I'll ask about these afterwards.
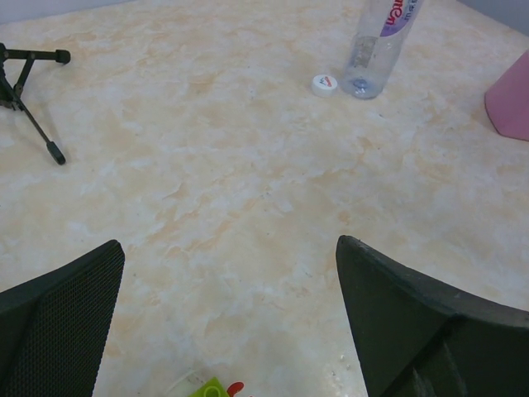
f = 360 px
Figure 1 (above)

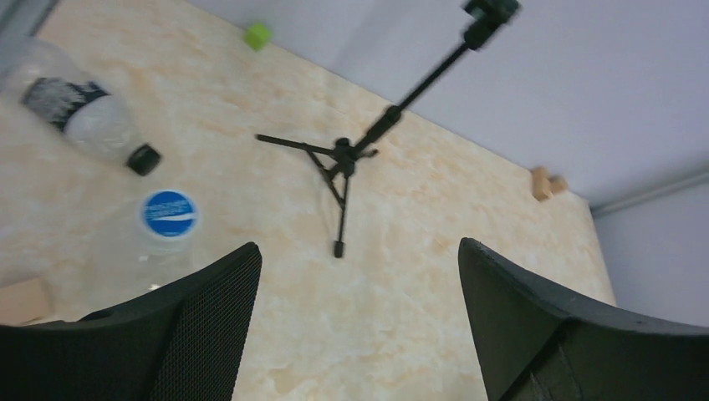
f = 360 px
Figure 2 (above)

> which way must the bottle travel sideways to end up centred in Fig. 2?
right
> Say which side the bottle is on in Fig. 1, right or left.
right
